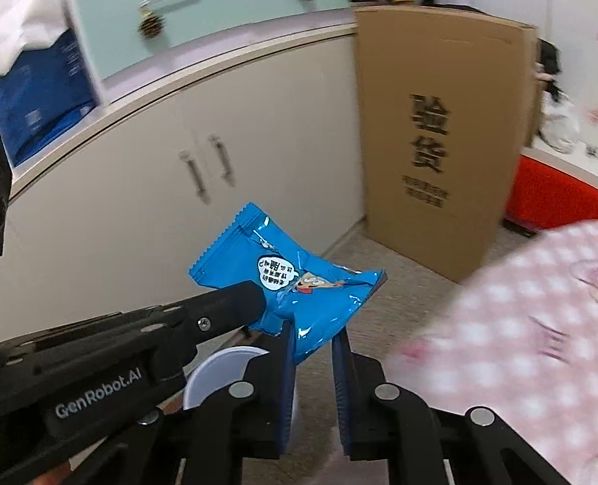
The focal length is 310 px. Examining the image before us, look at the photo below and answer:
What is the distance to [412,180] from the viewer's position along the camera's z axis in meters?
0.856

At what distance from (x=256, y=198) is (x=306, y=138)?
0.203m

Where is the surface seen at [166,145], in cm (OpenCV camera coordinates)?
(-24.3, -17.8, 51.3)

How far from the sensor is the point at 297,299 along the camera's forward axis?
0.121m

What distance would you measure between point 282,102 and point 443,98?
38.1 centimetres

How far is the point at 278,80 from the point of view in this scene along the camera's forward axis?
2.038ft

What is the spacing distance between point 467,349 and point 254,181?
63.7 cm

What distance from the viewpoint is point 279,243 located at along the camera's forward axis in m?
0.138

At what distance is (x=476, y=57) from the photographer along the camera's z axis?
497 mm

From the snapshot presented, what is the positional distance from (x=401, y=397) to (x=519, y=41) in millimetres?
691

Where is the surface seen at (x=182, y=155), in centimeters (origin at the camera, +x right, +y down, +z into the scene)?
(-22.2, -16.5, 54.5)

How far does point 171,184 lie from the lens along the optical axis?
555mm

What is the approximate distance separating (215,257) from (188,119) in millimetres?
486

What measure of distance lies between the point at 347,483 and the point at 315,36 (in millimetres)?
797

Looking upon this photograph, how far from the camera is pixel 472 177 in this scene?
0.704 meters

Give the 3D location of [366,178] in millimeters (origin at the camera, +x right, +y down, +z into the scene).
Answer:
(221, -212, 992)

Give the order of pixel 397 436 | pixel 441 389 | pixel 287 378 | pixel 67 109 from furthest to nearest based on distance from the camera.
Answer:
pixel 67 109, pixel 441 389, pixel 287 378, pixel 397 436

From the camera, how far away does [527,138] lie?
812 millimetres

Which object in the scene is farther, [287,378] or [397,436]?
[287,378]

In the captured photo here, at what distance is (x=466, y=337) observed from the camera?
0.139 metres

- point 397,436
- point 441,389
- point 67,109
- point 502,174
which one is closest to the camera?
point 397,436

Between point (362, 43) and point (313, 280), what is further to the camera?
point (362, 43)

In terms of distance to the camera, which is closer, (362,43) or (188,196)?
(188,196)
